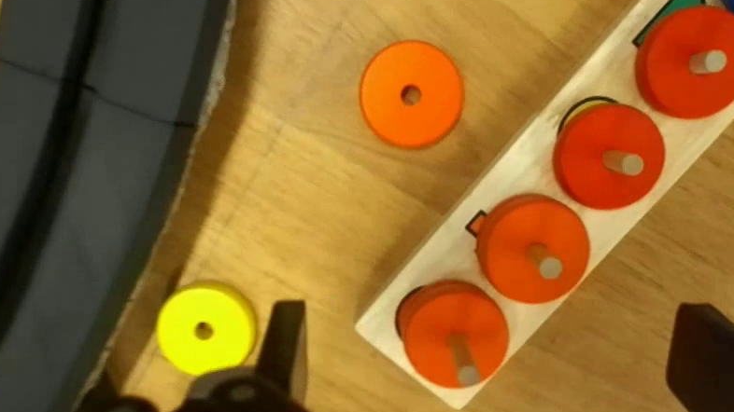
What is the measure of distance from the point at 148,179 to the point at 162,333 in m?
0.076

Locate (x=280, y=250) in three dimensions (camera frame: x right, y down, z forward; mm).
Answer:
(-33, 17, 263)

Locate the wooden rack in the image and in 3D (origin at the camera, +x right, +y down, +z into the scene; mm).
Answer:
(528, 167), at (57, -14, 245)

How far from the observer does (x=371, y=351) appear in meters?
0.269

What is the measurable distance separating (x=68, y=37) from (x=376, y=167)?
0.112 m

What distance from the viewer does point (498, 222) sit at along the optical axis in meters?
0.234

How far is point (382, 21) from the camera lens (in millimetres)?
250

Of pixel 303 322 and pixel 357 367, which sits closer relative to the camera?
pixel 303 322

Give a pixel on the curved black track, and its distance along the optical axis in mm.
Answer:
(135,84), 207 mm

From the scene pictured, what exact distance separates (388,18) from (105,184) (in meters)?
0.114

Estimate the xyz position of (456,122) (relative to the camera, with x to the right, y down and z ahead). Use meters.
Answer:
(0.032, -0.030, 0.247)

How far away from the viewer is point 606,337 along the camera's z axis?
26.8cm

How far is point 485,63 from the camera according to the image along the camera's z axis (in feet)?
0.826

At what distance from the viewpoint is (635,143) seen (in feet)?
0.759

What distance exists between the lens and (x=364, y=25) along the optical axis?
0.821 ft

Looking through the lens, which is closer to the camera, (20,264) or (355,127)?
(20,264)

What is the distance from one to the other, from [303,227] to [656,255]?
0.446ft

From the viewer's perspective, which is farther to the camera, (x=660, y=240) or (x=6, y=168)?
(x=660, y=240)

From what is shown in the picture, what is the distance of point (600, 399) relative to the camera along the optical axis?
0.892 ft
